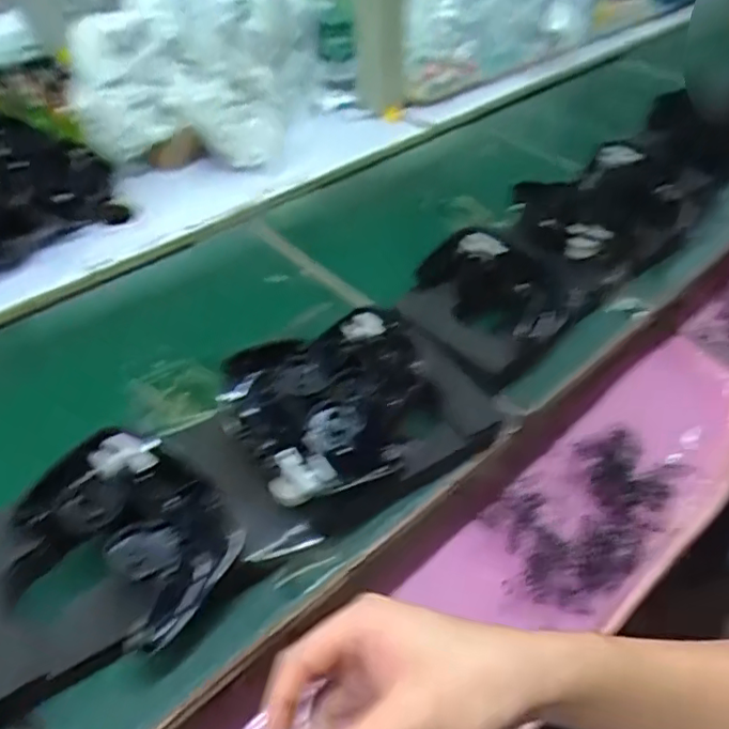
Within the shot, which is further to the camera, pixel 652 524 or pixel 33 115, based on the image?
pixel 33 115

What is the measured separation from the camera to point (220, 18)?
0.818m

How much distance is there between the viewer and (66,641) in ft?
1.232

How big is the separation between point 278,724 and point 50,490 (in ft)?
0.718

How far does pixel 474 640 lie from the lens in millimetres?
327

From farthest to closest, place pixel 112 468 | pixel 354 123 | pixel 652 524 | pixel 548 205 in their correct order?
1. pixel 354 123
2. pixel 548 205
3. pixel 652 524
4. pixel 112 468

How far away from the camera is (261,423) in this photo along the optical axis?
1.575 feet

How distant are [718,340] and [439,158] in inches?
18.13

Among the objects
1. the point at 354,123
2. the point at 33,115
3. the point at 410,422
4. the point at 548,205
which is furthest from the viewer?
the point at 354,123

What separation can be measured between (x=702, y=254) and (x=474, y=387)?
411 mm

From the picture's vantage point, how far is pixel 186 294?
2.159 feet

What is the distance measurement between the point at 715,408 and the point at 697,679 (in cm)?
41.7

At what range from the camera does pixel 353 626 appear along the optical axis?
0.338 meters

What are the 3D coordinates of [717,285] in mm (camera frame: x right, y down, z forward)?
(448, -100, 822)

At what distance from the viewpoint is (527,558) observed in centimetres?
55.8

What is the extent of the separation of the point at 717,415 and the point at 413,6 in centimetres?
73.3

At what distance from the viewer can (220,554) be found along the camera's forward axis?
1.373 ft

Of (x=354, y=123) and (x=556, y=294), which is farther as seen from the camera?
(x=354, y=123)

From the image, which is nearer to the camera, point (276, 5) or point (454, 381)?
point (454, 381)

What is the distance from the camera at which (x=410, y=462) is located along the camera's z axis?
0.479 m

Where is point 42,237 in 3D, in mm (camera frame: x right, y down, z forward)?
(-342, -134, 687)

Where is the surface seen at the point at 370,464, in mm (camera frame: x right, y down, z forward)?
(5, 78, 506)

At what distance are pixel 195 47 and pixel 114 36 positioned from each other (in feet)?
0.457
